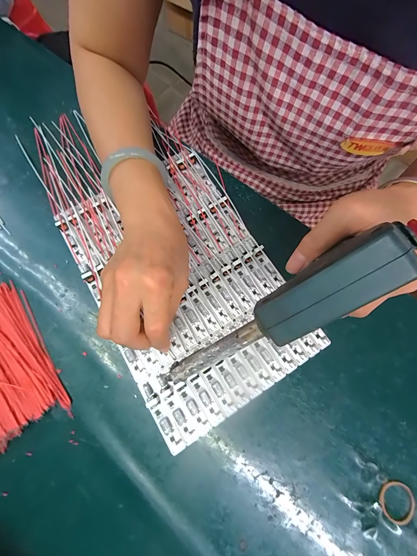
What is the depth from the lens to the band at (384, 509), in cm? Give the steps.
Opposite edges: (397, 480), (397, 525)
Actual span across the view ≈ 4.1 cm
Span in pixels = 525 − 480 = 45 px
Focal length ≈ 240 px
Distance from the camera = focal length × actual span / span in pixels = 240 × 4.1 / 45 = 21.9 cm
